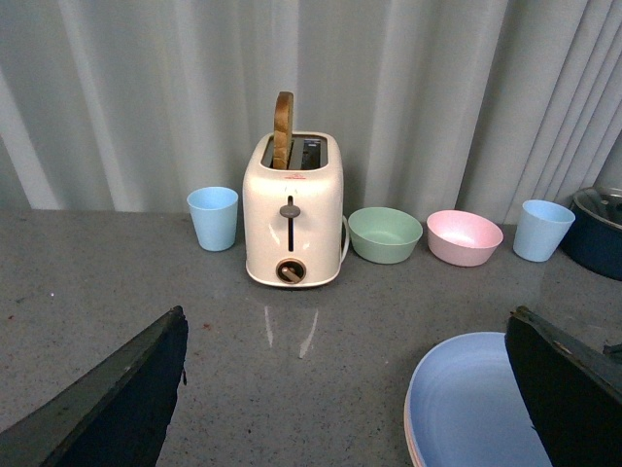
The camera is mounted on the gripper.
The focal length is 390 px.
Measured from the camera, the farther of the point at (x=10, y=265) and the point at (x=613, y=181) is the point at (x=613, y=181).
Measured from the camera, the farther of the point at (x=398, y=405) and the point at (x=516, y=104) is the point at (x=516, y=104).
Measured from the camera, the farther of the point at (x=236, y=187) and the point at (x=284, y=451) is the point at (x=236, y=187).
The point at (x=449, y=344) sits 42 centimetres from the camera.
The distance of the point at (x=516, y=104) from the point at (x=613, y=181) is about 25 centimetres.
distance from the point at (x=236, y=187) to the point at (x=398, y=405) is roughly 48 centimetres
